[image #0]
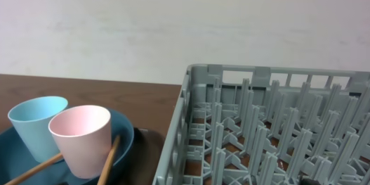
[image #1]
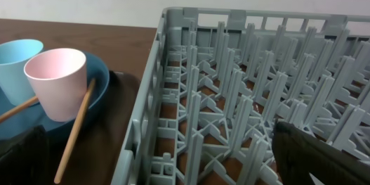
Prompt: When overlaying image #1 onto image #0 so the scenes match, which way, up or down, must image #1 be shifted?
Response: down

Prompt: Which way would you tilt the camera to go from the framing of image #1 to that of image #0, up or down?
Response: up

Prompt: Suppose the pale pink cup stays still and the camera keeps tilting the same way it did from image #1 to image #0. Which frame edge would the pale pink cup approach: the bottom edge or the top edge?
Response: the bottom edge

